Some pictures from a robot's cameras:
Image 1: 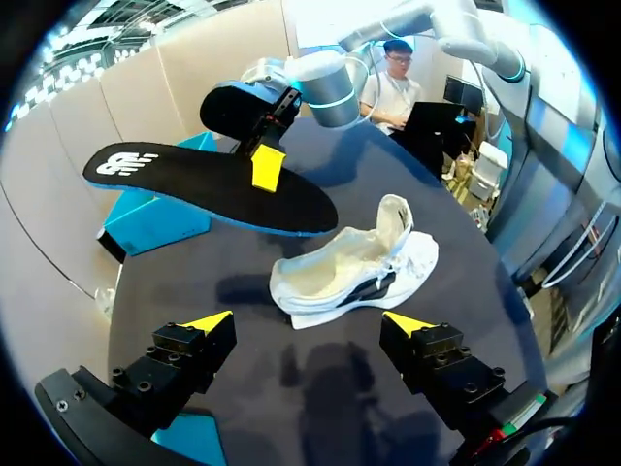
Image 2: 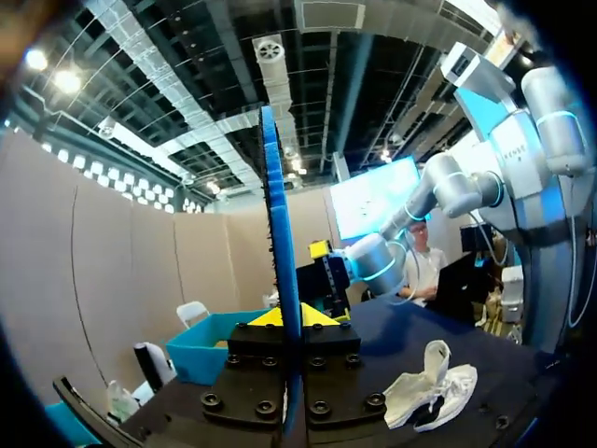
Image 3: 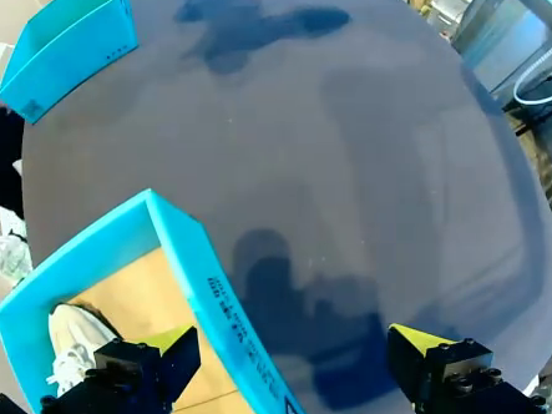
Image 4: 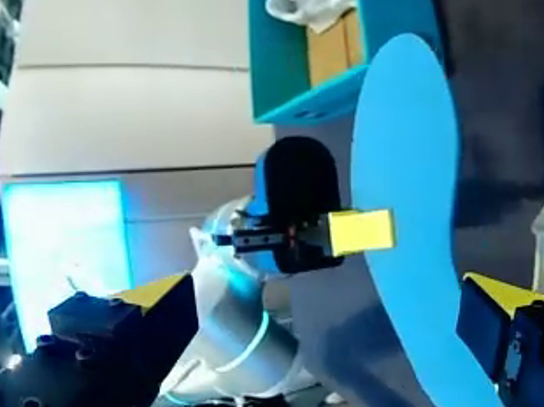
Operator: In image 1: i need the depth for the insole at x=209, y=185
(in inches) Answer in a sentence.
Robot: From where the picture was taken, the insole at x=209, y=185 is about 5.3 inches away.
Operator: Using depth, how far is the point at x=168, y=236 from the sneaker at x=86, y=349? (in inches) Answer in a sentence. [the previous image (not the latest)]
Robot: The vector from the point at x=168, y=236 to the sneaker at x=86, y=349 has a length of 8.5 inches.
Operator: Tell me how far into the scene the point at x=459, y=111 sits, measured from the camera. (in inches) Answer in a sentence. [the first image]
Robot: The depth at the point at x=459, y=111 is 29.9 inches.
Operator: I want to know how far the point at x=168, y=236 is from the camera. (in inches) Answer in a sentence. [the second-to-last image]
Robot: In camera coordinates, the point at x=168, y=236 has a depth of 7.3 inches.
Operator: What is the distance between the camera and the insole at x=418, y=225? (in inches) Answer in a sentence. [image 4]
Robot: The insole at x=418, y=225 appears at a camera distance of 7.2 inches.
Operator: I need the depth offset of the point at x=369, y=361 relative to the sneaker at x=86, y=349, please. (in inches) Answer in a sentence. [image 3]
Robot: Along the depth axis, the point at x=369, y=361 lies beyond the sneaker at x=86, y=349 by 2.5 inches.
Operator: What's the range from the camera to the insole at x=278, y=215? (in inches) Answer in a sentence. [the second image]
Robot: Measured from the camera, the insole at x=278, y=215 is 3.0 inches away.
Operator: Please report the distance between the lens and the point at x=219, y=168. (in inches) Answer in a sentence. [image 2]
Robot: The point at x=219, y=168 appears at a camera distance of 247.3 inches.
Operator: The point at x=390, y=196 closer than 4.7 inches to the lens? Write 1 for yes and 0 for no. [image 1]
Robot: 0
